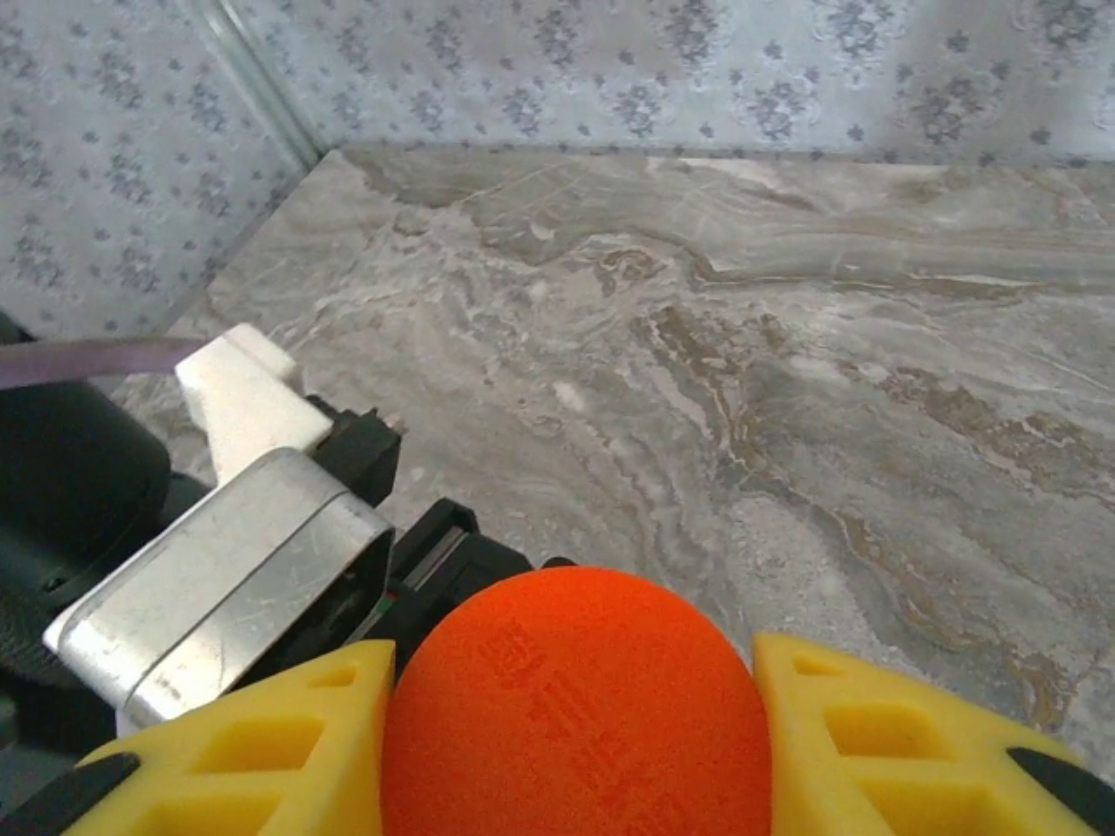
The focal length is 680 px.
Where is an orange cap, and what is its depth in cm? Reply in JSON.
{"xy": [575, 704], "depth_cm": 7.8}
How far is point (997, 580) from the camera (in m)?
0.315
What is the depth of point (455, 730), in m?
0.076
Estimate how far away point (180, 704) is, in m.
0.085
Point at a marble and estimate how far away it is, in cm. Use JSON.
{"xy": [798, 392], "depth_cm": 40.6}
